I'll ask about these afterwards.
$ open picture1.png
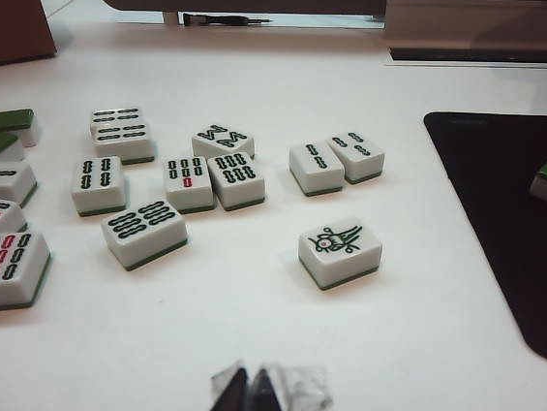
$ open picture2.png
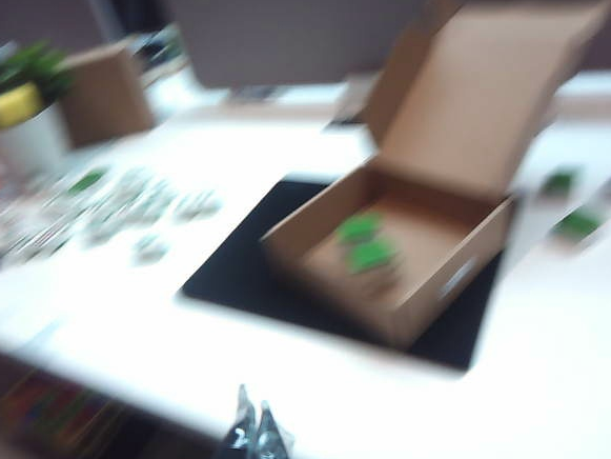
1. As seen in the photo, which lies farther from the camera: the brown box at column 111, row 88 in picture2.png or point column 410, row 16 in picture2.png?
brown box at column 111, row 88 in picture2.png
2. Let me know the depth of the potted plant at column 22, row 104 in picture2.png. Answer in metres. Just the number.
0.905
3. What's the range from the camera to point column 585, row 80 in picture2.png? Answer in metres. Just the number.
0.807
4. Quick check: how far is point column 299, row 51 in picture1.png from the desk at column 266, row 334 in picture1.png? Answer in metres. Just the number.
0.459
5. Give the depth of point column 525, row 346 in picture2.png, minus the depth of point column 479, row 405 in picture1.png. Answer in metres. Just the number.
0.230
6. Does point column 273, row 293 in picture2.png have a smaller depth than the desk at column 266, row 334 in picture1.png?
no
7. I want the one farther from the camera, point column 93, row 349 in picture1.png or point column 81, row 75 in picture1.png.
point column 81, row 75 in picture1.png
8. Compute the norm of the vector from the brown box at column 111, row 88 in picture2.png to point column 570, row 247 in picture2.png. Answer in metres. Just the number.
0.936
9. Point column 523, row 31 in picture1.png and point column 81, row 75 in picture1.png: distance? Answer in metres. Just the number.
0.609
